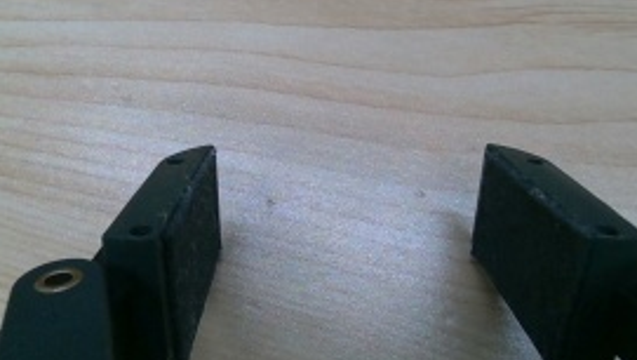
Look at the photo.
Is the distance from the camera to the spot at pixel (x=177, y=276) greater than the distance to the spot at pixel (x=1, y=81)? No.
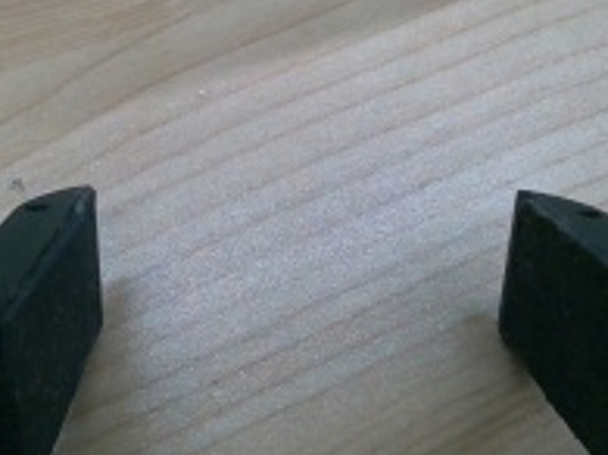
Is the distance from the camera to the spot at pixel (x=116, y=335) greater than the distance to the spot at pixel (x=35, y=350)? Yes.
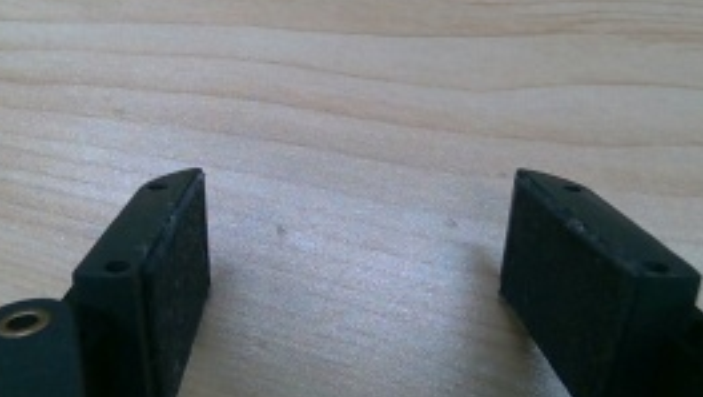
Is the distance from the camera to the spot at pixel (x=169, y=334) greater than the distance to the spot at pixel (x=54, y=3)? No.
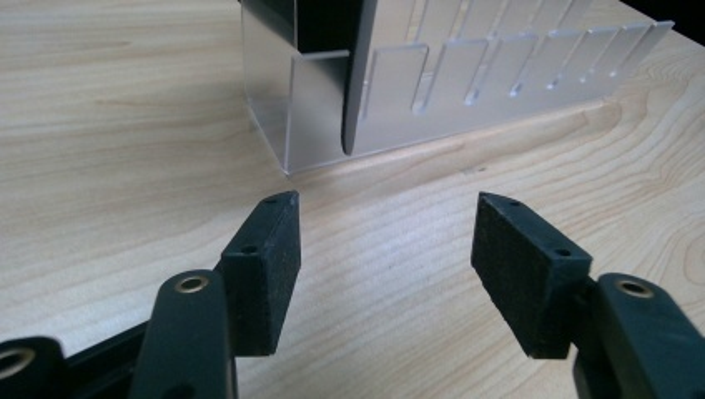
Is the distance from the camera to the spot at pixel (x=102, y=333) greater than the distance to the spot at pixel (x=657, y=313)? Yes.
